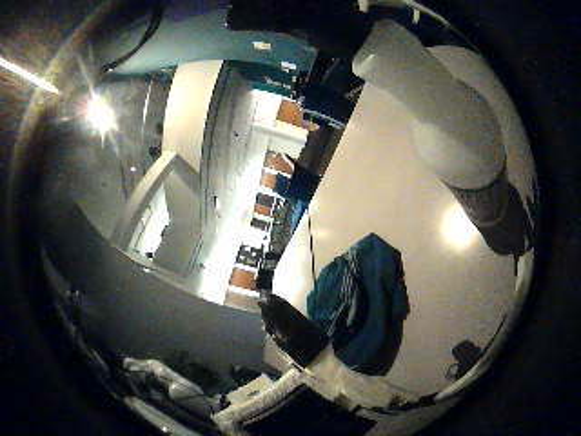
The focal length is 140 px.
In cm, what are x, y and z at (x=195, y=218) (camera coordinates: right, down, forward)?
(-282.9, 13.9, 362.2)

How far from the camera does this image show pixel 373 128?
0.346 m

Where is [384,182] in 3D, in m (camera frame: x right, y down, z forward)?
(0.221, -0.074, 0.274)

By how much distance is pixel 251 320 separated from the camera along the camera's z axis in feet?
5.394

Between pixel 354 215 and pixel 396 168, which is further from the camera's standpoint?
pixel 354 215

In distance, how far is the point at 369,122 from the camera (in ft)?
1.215

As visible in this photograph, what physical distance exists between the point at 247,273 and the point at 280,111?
6.647 metres

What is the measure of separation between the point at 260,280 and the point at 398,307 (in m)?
2.603

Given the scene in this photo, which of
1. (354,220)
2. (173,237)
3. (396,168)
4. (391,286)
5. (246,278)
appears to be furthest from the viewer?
(246,278)

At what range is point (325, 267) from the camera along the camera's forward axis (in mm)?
319

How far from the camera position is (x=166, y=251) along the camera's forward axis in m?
3.245

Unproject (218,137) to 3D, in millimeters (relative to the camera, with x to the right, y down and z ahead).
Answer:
(-1985, -2183, 3277)

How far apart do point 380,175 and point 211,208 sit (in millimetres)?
4819

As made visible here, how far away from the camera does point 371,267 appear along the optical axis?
21.4 cm

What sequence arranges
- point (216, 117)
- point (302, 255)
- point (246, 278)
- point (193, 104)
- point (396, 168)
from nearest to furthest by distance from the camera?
point (396, 168), point (302, 255), point (193, 104), point (216, 117), point (246, 278)

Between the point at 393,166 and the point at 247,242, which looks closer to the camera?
the point at 393,166

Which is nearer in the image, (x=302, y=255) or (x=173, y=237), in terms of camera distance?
(x=302, y=255)

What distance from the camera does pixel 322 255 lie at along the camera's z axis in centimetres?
48.7

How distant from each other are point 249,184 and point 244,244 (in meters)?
2.718

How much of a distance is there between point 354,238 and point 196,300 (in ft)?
7.532

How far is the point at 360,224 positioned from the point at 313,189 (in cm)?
168.9

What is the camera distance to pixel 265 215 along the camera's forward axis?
246.44 inches

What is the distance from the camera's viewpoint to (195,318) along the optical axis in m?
1.375
